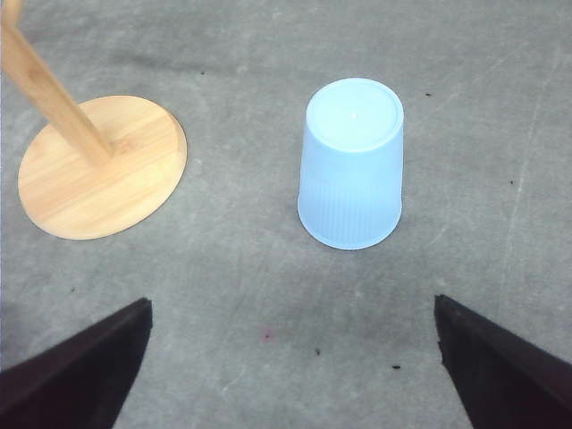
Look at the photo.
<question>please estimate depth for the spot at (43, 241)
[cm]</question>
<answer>33.8 cm</answer>
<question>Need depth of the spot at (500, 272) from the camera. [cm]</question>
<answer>29.6 cm</answer>
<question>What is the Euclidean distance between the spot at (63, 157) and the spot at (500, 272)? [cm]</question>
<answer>37.4 cm</answer>
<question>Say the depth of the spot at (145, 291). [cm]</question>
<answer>31.0 cm</answer>
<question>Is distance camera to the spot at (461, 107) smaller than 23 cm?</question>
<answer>no</answer>
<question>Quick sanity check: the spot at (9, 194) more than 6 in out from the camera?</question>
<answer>yes</answer>
